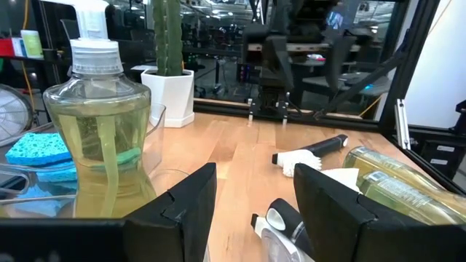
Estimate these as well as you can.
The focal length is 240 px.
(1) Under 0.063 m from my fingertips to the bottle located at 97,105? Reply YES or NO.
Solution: NO.
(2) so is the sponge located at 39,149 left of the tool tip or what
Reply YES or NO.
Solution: YES.
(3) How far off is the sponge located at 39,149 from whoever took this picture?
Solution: About 0.313 m.
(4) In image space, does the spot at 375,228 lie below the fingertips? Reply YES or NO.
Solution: YES.
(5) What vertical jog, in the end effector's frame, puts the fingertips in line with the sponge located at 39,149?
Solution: Down 0.072 m.
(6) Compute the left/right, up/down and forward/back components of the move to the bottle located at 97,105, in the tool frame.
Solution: Left 0.094 m, up 0.023 m and forward 0.044 m.
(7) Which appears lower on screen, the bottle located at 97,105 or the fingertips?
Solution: The fingertips.
